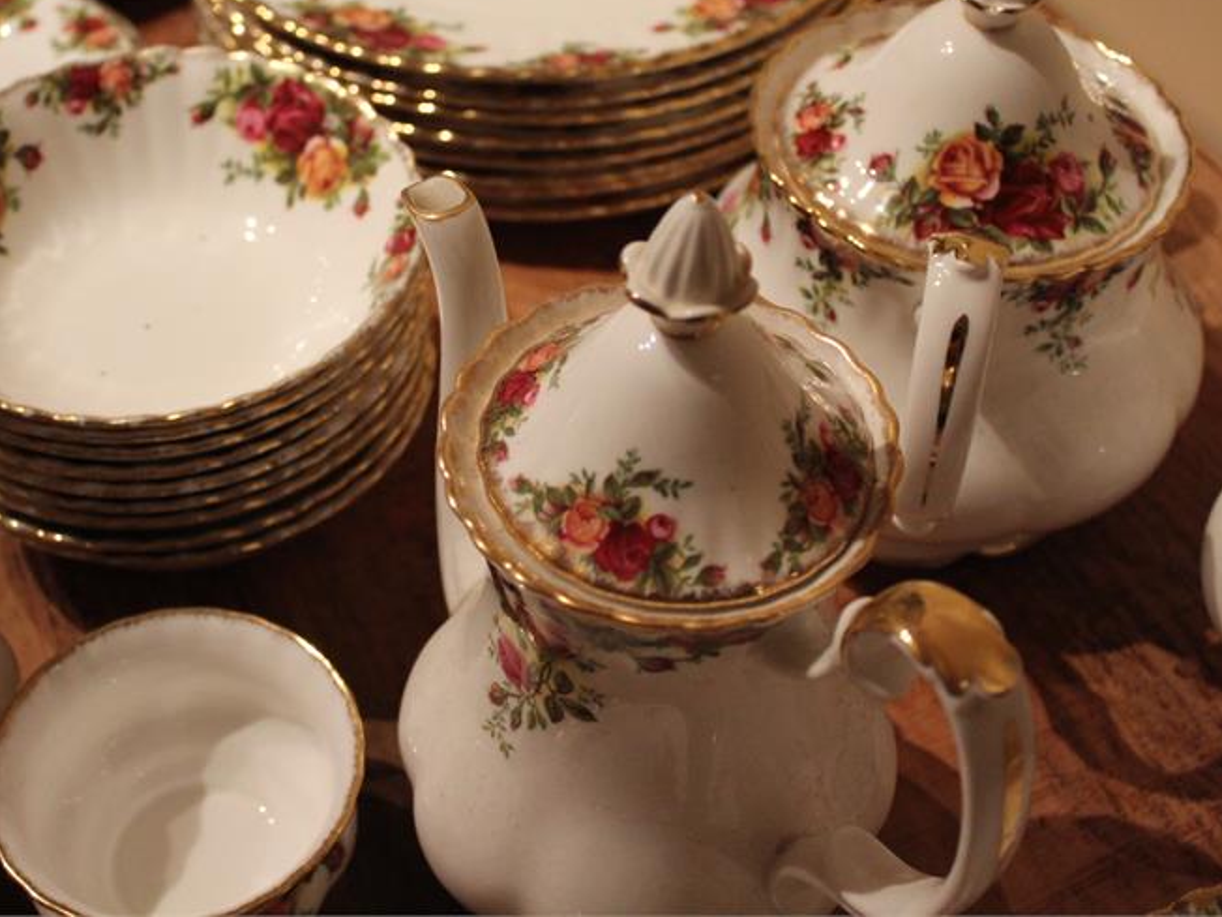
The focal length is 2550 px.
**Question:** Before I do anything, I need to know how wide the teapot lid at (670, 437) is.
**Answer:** 10.4 cm.

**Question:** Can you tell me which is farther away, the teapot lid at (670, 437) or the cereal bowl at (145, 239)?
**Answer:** The cereal bowl.

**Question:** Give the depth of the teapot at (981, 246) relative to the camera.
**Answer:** 62.5 cm.

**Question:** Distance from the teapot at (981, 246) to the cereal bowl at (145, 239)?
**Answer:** 30.2 cm.

